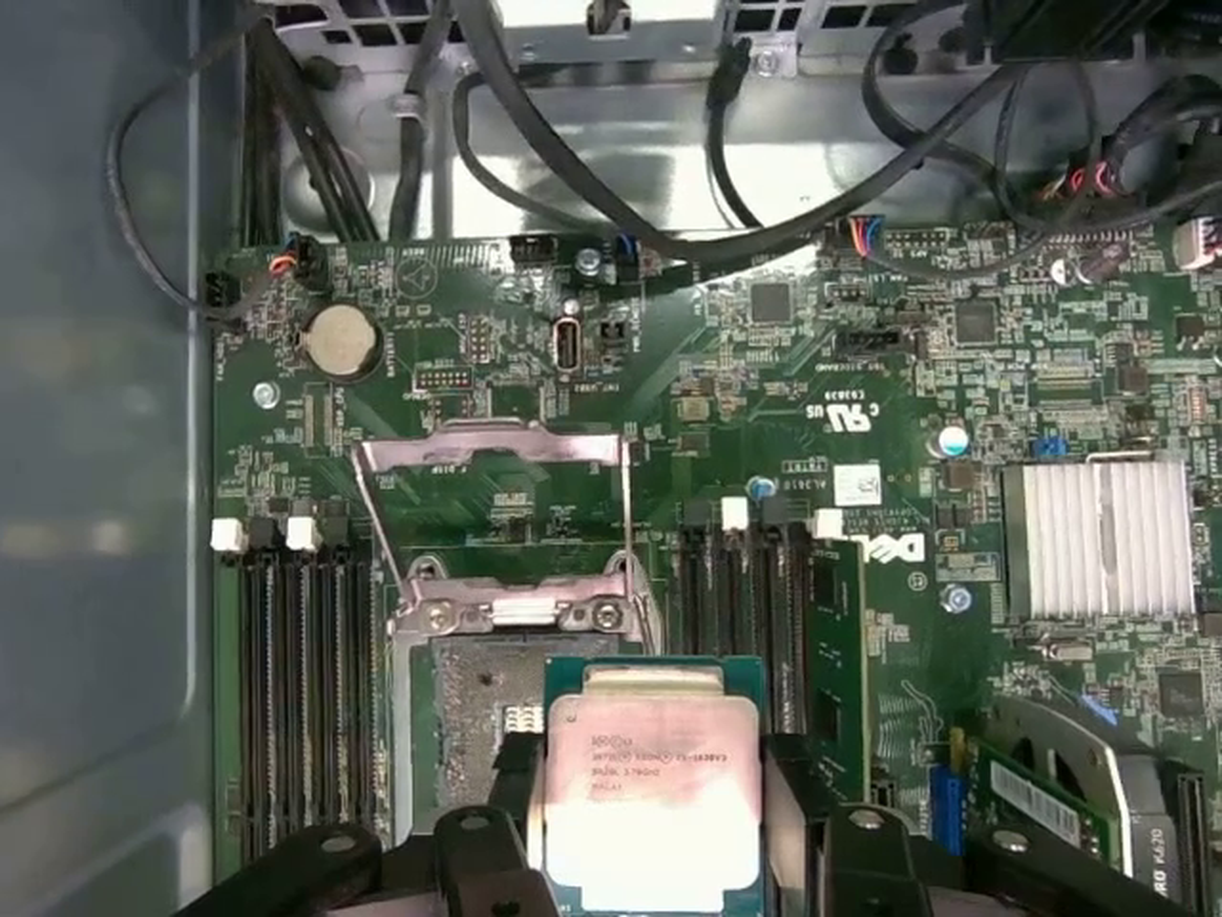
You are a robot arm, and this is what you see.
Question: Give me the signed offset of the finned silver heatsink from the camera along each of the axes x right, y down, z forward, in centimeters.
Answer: 13.3, 1.7, 20.3

